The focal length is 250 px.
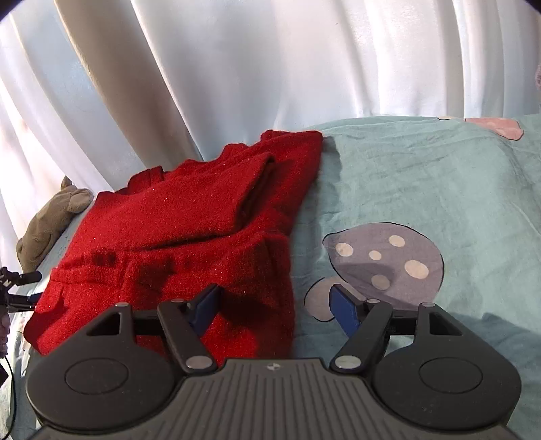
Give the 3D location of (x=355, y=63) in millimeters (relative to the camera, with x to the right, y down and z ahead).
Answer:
(127, -263, 319)

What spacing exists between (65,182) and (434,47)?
106.0 centimetres

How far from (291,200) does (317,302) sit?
9.8cm

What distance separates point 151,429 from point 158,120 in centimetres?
53.4

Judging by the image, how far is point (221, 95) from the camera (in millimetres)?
398

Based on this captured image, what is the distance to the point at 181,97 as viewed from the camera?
0.393 meters

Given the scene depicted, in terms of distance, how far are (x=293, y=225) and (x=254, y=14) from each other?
1.095ft

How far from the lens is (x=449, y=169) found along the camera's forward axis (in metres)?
0.210

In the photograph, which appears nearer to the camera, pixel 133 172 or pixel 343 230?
pixel 343 230

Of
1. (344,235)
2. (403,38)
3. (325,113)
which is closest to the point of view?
(344,235)

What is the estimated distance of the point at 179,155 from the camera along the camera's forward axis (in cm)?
50.9

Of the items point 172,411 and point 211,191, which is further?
point 211,191

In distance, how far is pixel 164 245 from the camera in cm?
24.0

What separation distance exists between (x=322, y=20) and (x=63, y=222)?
807 millimetres

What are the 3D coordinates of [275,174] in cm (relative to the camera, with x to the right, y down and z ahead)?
(0.1, -5.7, 25.4)

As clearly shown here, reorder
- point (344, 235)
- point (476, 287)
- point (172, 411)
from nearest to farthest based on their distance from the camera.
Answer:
point (172, 411) < point (476, 287) < point (344, 235)

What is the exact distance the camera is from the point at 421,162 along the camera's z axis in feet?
0.770

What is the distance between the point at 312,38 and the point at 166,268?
37.4cm

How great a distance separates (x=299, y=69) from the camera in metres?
0.348

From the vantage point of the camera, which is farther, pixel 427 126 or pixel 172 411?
pixel 427 126

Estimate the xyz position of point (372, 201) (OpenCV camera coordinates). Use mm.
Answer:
(94, -28, 228)

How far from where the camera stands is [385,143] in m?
0.278

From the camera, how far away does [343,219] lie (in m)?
0.225
